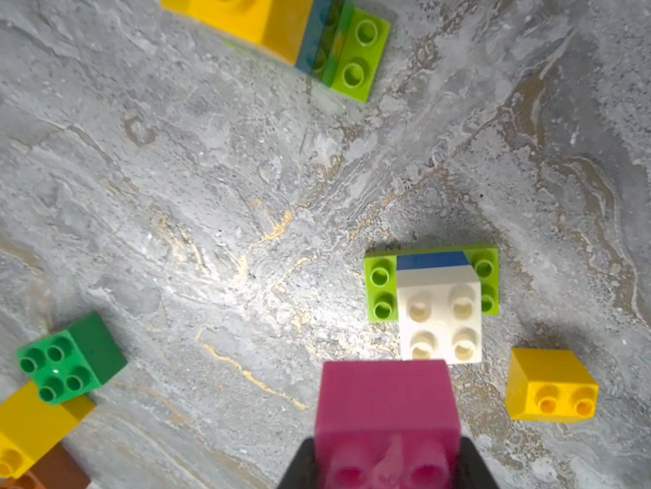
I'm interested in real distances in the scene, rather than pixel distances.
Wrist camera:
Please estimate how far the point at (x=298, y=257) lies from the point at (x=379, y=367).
approximately 4.3 inches
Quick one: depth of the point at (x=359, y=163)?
approximately 7.1 inches
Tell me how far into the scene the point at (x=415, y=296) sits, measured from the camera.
approximately 5.5 inches
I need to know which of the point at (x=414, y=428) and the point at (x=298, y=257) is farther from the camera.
the point at (x=298, y=257)
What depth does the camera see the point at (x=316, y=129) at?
approximately 7.1 inches
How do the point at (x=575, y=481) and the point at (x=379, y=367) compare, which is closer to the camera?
the point at (x=379, y=367)
